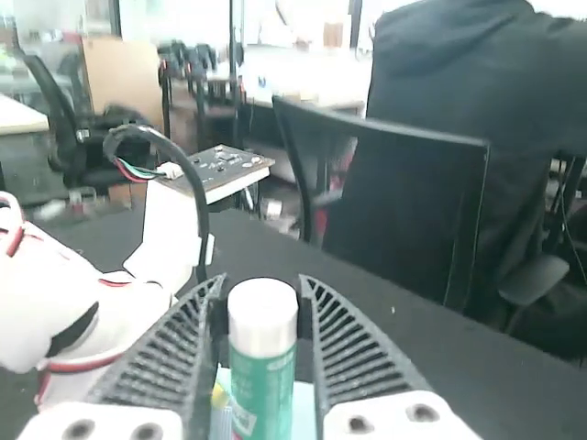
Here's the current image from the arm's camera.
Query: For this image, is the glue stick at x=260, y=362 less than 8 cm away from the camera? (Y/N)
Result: N
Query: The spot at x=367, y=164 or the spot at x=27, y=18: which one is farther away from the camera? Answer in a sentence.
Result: For the spot at x=367, y=164 versus the spot at x=27, y=18, the deeper object is the spot at x=27, y=18.
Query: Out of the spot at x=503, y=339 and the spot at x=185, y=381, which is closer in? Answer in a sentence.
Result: Of the spot at x=503, y=339 and the spot at x=185, y=381, nearest the camera position is the spot at x=185, y=381.
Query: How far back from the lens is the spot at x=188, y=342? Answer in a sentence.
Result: The estimated depth of the spot at x=188, y=342 from the camera is 9.6 cm.
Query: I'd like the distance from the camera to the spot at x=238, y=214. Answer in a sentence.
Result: The camera is separated from the spot at x=238, y=214 by 64.2 cm.
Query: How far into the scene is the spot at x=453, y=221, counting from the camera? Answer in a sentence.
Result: The range from the camera to the spot at x=453, y=221 is 66.4 cm.
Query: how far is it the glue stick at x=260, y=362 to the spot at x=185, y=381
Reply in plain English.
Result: Straight-line distance, the glue stick at x=260, y=362 to the spot at x=185, y=381: 3.5 cm.
